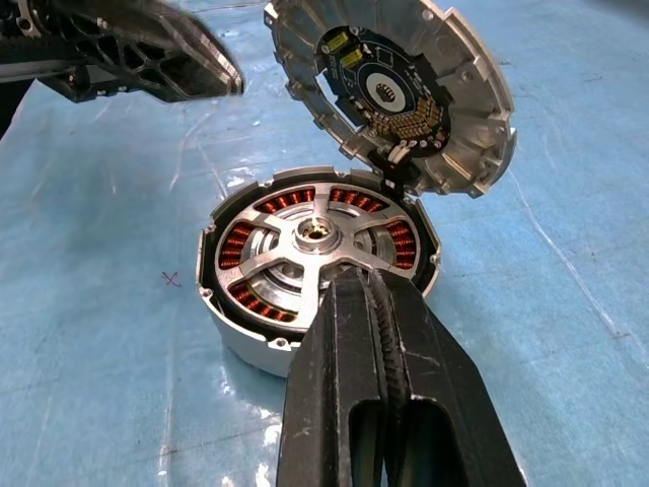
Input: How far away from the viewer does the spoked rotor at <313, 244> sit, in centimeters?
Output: 14.6 cm.
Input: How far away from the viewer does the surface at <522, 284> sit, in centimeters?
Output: 17.9 cm.
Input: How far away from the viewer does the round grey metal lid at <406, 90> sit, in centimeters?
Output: 12.5 cm.
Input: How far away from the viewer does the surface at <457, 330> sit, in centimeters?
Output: 16.4 cm.
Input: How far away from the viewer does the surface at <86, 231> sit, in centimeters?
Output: 21.8 cm.
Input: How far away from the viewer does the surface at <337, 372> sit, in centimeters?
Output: 6.4 cm.
